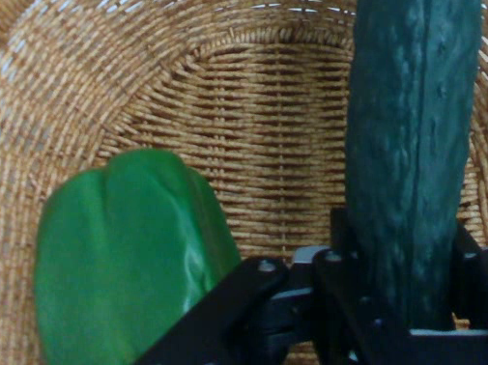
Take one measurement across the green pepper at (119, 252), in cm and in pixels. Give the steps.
Physical size ≈ 7.6 cm
Opposite edges: (38, 330), (199, 178)
Size in the image = sqrt((199 - 38)^2 + (330 - 178)^2) = 221 px
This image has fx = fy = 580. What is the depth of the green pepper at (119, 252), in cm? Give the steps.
Distance = focal length * physical size / size in the image = 580 * 7.6 / 221 = 19.9 cm
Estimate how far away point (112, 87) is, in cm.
28.1
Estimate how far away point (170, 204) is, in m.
0.20
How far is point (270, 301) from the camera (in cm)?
12.8
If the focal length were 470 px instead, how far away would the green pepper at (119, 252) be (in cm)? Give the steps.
Distance = focal length * physical size / size in the image = 470 * 7.6 / 221 = 16.2 cm
